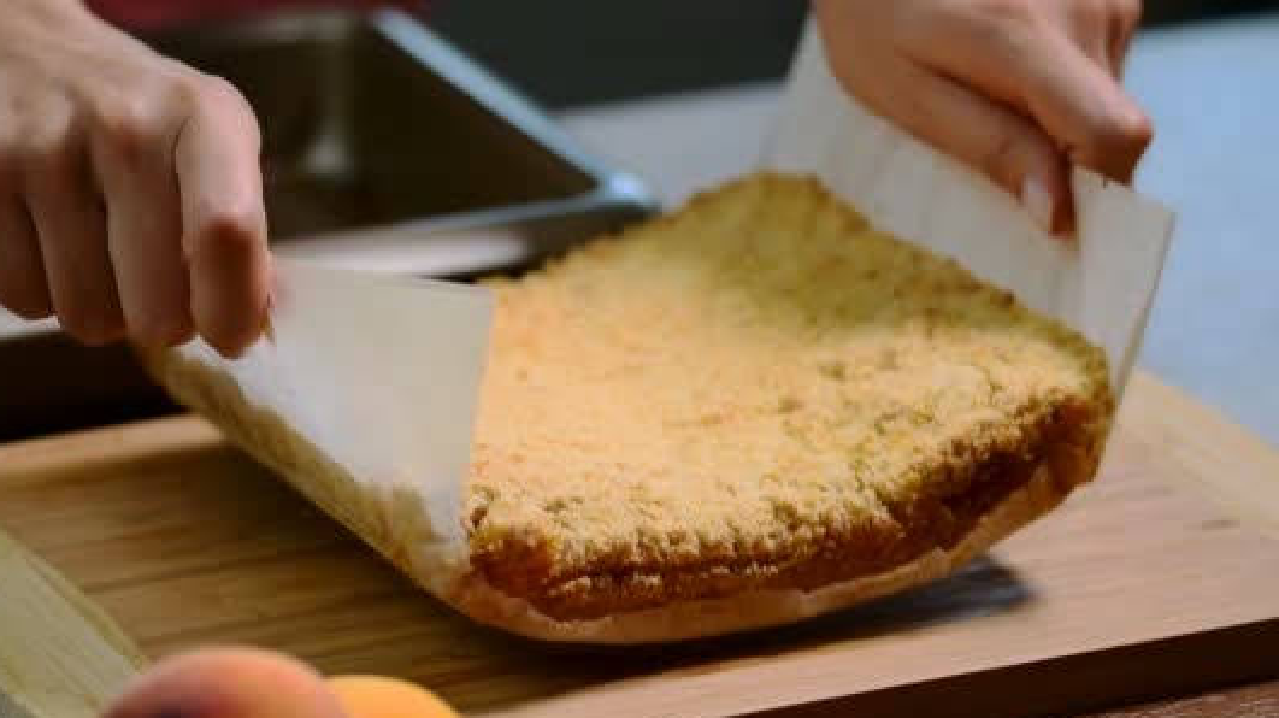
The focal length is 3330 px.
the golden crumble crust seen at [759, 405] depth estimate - 111 cm
